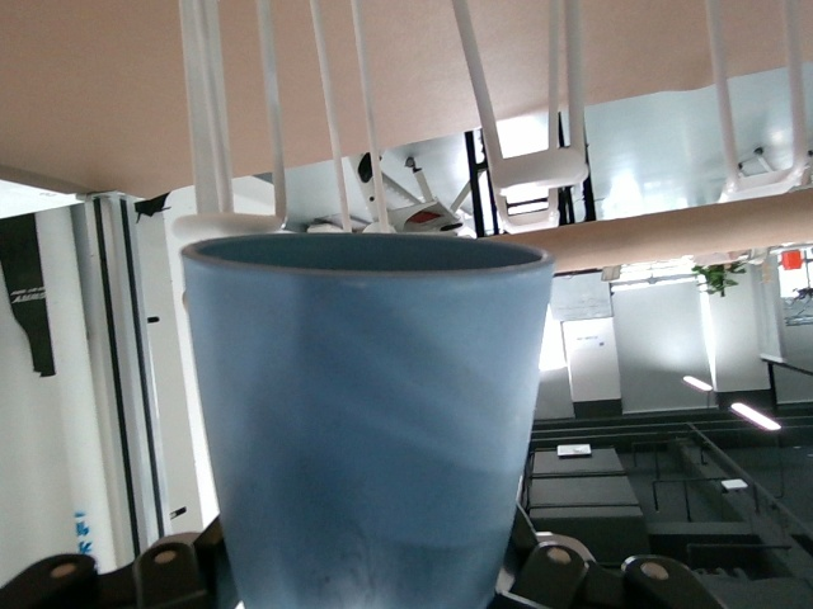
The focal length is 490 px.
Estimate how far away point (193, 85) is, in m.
0.156
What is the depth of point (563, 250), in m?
0.140
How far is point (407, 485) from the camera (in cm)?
8.9
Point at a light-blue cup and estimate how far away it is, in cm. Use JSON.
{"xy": [369, 362], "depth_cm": 8.0}
